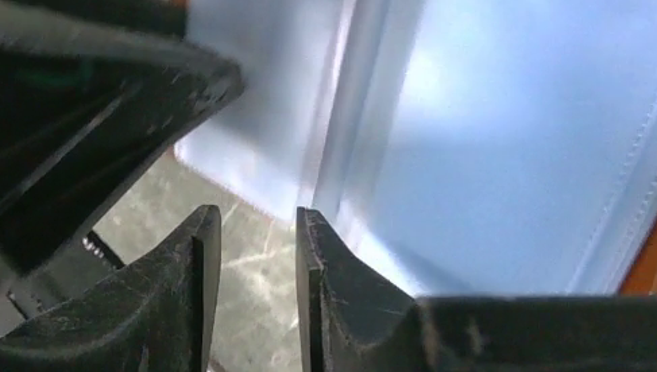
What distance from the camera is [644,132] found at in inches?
4.85

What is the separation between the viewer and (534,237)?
0.142m

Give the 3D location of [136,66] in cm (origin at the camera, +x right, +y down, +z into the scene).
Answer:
(-4.7, -2.9, 13.8)

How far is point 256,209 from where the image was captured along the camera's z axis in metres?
0.195

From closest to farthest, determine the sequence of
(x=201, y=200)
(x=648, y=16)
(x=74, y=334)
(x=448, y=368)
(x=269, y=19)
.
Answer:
(x=448, y=368)
(x=74, y=334)
(x=648, y=16)
(x=269, y=19)
(x=201, y=200)

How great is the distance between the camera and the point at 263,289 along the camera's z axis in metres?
0.209

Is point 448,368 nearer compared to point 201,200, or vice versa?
point 448,368

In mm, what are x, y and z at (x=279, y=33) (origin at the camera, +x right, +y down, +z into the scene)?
(-14, -42, 159)

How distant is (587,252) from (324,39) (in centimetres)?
8.1

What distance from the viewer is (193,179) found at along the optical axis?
0.211 metres

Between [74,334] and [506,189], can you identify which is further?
[506,189]

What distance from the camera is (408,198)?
15.7cm

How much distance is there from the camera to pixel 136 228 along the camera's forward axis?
0.240m

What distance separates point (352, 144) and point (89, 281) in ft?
0.557

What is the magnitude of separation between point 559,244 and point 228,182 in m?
0.099

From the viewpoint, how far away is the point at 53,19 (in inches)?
4.66

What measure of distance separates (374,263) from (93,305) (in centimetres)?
9.8

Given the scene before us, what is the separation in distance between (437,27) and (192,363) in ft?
0.302

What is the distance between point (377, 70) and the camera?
15.1 cm

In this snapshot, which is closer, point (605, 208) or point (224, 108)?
point (605, 208)

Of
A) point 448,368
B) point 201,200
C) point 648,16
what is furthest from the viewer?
point 201,200

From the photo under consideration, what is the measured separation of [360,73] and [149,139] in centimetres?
5.9

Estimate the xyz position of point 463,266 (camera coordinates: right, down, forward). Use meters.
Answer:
(0.034, 0.020, 0.155)
